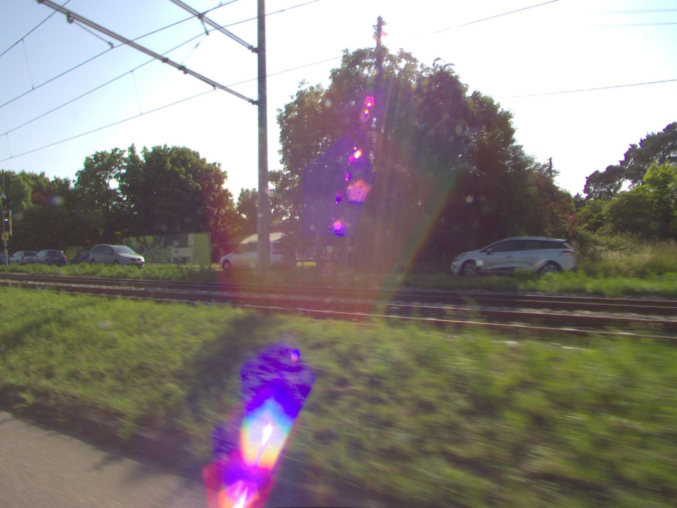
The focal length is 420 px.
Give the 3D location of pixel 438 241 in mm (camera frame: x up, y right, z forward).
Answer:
(576, 4672, 19835)

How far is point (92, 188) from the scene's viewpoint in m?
48.8

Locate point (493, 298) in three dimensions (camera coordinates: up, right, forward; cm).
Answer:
(-97, 345, 950)

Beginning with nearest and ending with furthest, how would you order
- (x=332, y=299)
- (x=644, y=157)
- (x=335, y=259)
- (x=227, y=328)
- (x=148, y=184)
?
(x=227, y=328), (x=332, y=299), (x=335, y=259), (x=148, y=184), (x=644, y=157)

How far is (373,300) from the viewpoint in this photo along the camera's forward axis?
859 cm

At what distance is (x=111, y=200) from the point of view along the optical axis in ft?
170

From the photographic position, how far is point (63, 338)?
5207 millimetres

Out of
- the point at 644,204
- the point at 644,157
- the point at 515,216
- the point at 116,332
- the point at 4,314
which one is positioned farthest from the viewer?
the point at 644,157

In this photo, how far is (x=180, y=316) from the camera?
556cm

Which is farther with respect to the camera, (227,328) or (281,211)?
(281,211)

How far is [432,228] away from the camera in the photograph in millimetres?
18995

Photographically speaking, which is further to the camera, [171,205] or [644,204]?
[171,205]

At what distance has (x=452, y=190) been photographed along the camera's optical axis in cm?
1912

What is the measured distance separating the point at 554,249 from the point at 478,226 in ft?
20.5

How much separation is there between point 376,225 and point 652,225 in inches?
792

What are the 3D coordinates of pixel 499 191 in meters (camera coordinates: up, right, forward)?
(2.44, 6.55, 17.44)

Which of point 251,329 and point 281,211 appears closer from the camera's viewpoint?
point 251,329

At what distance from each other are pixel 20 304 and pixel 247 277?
757 centimetres

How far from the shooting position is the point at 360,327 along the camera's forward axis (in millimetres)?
4859

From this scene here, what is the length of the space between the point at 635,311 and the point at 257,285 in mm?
9165

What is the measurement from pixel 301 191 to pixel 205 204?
32.2 meters

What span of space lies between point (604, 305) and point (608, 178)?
79.8 meters

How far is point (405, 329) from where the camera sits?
466cm
